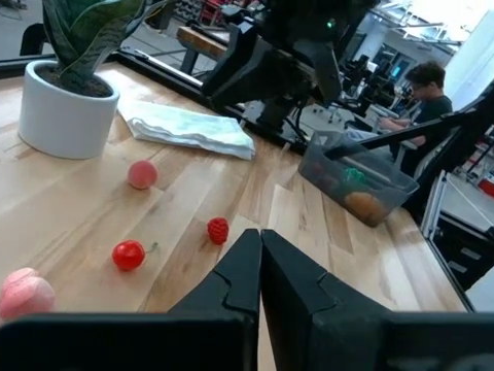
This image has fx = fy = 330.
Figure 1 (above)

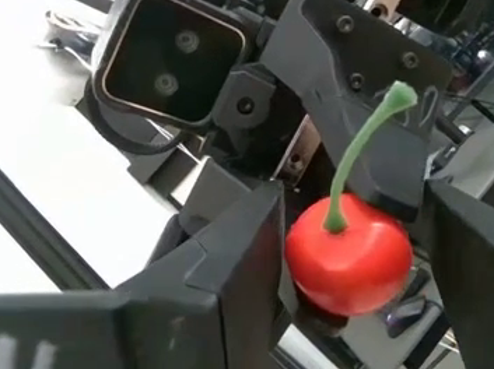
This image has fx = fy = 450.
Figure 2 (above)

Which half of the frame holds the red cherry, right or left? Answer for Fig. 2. Right
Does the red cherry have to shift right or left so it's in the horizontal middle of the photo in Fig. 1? Right
